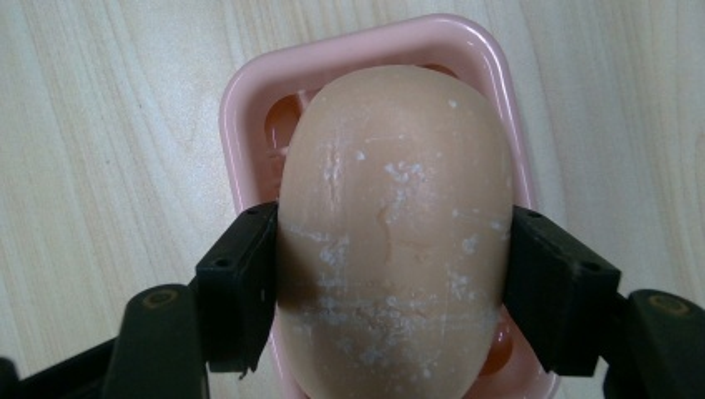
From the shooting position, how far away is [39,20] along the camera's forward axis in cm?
13.9

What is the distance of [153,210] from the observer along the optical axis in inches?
5.55

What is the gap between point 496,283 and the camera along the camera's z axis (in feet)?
0.267

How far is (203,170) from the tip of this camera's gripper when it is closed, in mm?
73

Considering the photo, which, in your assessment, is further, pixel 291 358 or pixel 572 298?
pixel 291 358

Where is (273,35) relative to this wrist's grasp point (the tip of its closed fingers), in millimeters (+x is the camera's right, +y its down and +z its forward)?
(-38, -67, 22)

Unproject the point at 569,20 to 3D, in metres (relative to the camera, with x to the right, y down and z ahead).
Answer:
(0.077, -0.064, 0.128)

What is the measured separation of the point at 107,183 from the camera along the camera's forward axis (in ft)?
0.464

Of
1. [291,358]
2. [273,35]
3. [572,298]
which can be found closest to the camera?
[572,298]

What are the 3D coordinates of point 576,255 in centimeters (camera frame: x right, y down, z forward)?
(4.3, 1.1, 6.9)

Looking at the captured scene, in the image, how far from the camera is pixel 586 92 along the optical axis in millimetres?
129

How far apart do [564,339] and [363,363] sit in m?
0.040

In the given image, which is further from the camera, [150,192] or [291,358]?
[150,192]

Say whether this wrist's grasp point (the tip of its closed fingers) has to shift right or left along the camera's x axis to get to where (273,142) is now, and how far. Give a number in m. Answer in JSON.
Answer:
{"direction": "left", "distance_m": 0.033}

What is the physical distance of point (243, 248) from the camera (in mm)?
71

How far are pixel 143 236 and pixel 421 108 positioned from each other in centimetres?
12.2

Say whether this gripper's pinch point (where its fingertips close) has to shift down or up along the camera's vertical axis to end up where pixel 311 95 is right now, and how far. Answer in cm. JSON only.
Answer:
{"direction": "up", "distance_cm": 3.7}

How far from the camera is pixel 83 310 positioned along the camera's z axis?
145 millimetres

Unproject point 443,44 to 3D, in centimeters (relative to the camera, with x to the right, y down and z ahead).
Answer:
(2.5, -4.3, 10.1)

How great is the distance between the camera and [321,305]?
0.254 ft

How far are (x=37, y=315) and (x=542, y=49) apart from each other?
22.2cm

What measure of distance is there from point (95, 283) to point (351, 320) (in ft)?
0.406

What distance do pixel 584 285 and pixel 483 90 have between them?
2.32 inches

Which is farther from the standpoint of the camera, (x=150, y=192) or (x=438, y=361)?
(x=150, y=192)

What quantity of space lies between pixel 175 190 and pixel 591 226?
15.8 centimetres

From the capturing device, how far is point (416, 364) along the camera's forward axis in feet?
0.249

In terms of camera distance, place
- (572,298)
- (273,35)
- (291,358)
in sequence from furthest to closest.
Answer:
(273,35) > (291,358) > (572,298)
